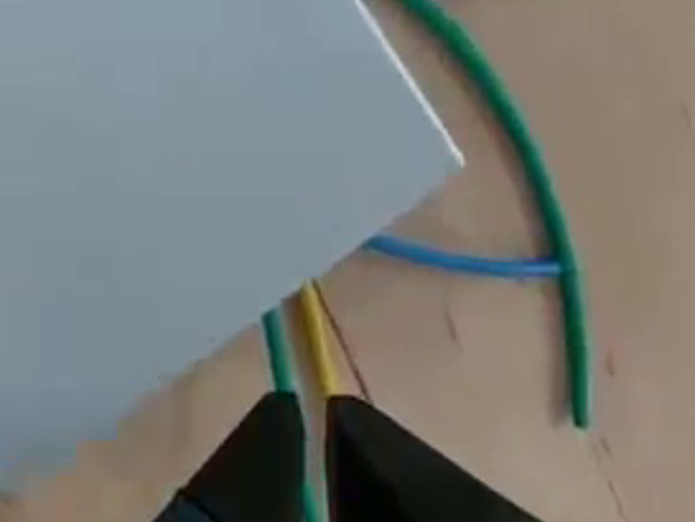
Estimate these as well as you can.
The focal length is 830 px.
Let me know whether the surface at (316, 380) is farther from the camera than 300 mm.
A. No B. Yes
A

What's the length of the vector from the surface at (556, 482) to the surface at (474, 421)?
20 mm

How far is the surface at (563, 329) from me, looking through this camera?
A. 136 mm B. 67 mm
A

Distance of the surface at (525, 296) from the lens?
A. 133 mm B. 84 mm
A

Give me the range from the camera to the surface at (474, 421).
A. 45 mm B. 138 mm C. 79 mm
B

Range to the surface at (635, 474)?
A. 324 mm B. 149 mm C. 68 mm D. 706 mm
B

